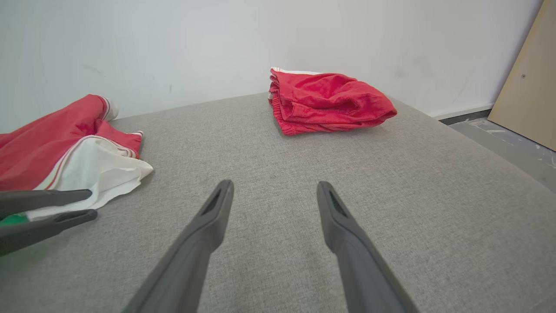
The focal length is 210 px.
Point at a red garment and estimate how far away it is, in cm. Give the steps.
Position in the image: (321, 102)
Endpoints: (269, 100), (396, 111)
Apparent size = √((396 - 269)² + (111 - 100)²) = 127 px
Actual size ≈ 16.2 cm
Depth = focal length × actual size / apparent size = 210 × 16.2 / 127 = 26.8 cm
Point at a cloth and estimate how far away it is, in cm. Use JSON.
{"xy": [66, 153], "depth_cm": 22.0}
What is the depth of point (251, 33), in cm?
53.7
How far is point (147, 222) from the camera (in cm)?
18.8
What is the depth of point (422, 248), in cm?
16.4
